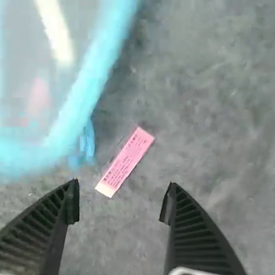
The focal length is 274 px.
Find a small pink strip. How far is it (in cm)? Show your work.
Pixel: (124, 162)
Edge pixels: (103, 194), (146, 131)
Apparent size = √((146 - 103)² + (194 - 131)²) = 76 px
Physical size ≈ 6.0 cm
Depth = focal length · physical size / apparent size = 274 · 6.0 / 76 = 21.6 cm
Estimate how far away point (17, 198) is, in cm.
23.0
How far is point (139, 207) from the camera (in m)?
0.235
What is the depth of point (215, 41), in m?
0.202
